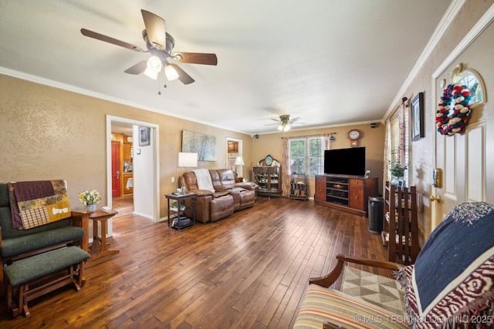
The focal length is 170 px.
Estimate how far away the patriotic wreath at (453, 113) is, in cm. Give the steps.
Edge pixels: (458, 84), (448, 136)
Real size ≈ 40.0 cm
Size in the image = sqrt((458 - 448)^2 + (136 - 84)^2) = 53 px
Distance = focal length * real size / size in the image = 170 * 40.0 / 53 = 128.3 cm
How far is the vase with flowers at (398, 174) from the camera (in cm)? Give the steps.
Edge pixels: (398, 162), (398, 186)
Real size ≈ 38.1 cm
Size in the image = 186 - 162 = 24 px
Distance = focal length * real size / size in the image = 170 * 38.1 / 24 = 269.9 cm
